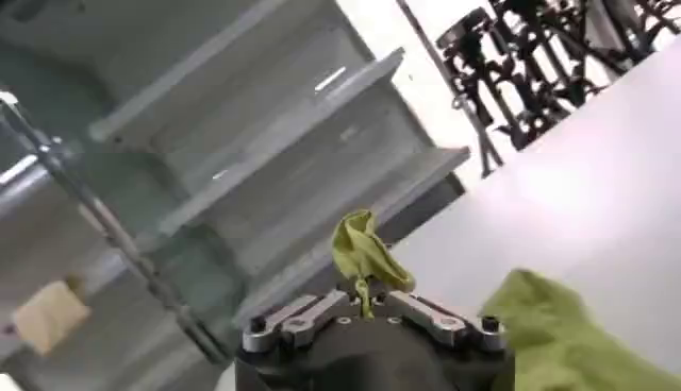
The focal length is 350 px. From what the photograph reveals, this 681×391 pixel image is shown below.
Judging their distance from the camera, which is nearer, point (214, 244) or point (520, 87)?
point (520, 87)

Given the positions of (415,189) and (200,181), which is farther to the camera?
(200,181)

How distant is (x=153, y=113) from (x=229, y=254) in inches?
23.19

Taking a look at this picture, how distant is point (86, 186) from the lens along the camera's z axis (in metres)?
0.89

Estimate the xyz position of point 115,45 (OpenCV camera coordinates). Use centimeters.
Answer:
(-85.3, -58.5, 131.3)

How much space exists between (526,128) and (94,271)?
1.46 m

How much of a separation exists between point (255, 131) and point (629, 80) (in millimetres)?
1150

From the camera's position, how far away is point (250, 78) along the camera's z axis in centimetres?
136.3

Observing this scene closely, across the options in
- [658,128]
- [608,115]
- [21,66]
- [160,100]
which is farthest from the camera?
[21,66]

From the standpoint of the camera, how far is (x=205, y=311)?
3.298 ft

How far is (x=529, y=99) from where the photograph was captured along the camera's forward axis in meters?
1.10

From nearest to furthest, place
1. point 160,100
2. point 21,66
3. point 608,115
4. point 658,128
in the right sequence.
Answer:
point 658,128
point 608,115
point 160,100
point 21,66

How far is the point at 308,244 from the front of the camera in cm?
129.2

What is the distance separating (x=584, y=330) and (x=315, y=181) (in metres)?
1.20

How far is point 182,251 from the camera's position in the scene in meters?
1.11

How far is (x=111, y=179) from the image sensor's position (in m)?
1.02

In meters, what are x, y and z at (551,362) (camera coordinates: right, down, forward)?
(0.146, 0.114, 0.242)

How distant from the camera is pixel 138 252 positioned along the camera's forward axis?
0.92 m

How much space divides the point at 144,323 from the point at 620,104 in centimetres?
163.5

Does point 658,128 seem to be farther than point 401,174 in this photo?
No

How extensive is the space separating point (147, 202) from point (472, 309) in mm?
1097

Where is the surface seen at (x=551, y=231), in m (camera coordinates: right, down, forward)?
(0.224, 0.033, 0.371)

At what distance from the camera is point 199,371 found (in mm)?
1406
